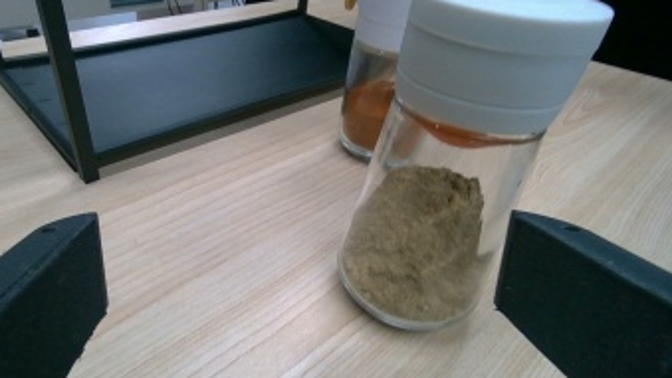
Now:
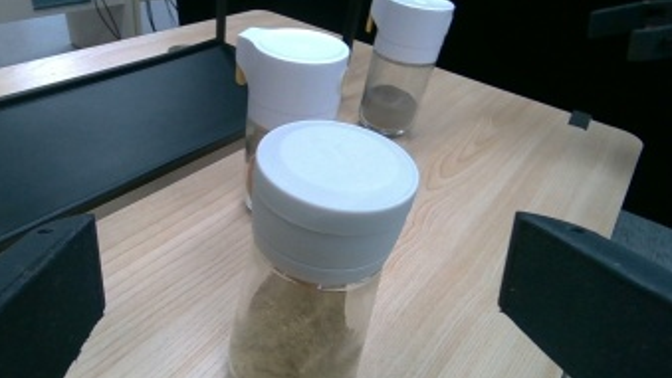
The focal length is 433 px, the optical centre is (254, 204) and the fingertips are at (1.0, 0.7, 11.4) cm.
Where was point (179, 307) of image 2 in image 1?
[278, 225]
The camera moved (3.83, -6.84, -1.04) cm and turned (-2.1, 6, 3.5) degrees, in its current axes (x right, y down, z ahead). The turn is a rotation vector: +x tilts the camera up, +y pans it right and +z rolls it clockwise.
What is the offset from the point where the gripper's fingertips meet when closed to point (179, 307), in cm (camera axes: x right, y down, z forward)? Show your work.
In image 1: (278, 225)
Lens distortion: small
Corrected for the turn = (278, 225) rotated by (2.1, -6, -3.5) degrees = (233, 209)
Parallax in y = 209 - 307 = -98 px
Pixels from centre = 209 - 204 = 5 px
Depth = (focal length · move down - pixels from centre · move ahead) / parallax = (433 · (-6.84) - 5 · (-1.04)) / (-98) = (-2961.72 - (-5.2)) / (-98) = -2956.52 / (-98) = 30.2 cm
Right of the camera = (x - centre x) · depth / focal length = (179 - 254) · 30.2 / 433 = -5.2 cm
Down from the camera = (y - centre y) · depth / focal length = (307 - 204) · 30.2 / 433 = 7.2 cm
Offset = (right, down, depth) - fingertips = (-5.2, 7.2, 30.2) - (1.0, 0.7, 11.4) = (-6.2, 6.5, 18.8) cm
Between the fingers? no
